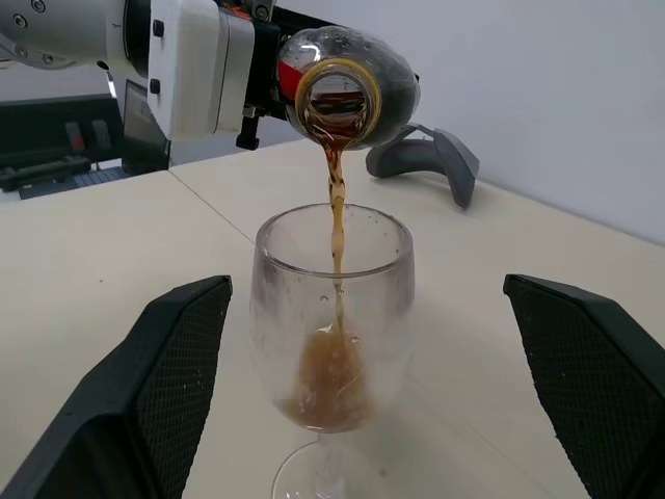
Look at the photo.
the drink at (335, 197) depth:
16.5 cm
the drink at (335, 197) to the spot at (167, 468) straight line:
11.8 cm
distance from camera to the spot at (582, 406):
7.3 cm
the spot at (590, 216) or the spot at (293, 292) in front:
The spot at (293, 292)
